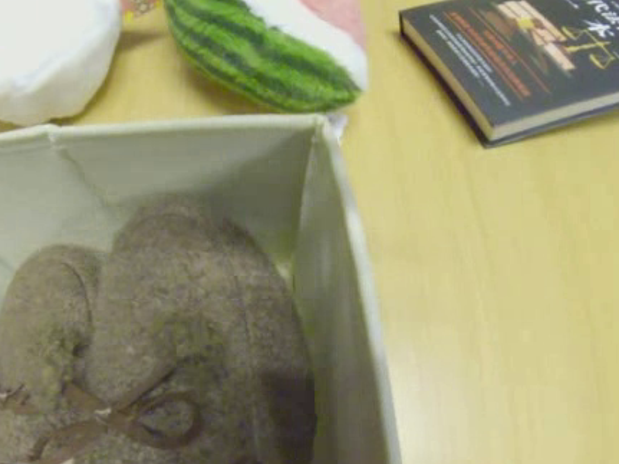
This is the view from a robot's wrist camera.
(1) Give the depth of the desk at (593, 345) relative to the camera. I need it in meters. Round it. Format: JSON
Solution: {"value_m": 0.29}
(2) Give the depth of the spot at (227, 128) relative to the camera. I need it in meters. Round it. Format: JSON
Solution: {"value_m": 0.14}
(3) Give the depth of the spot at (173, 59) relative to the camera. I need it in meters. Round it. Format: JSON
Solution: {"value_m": 0.39}
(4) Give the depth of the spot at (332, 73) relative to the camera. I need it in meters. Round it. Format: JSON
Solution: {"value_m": 0.28}
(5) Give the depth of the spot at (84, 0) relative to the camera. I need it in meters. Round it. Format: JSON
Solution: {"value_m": 0.28}
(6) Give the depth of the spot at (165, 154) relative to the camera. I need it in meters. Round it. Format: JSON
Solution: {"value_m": 0.15}
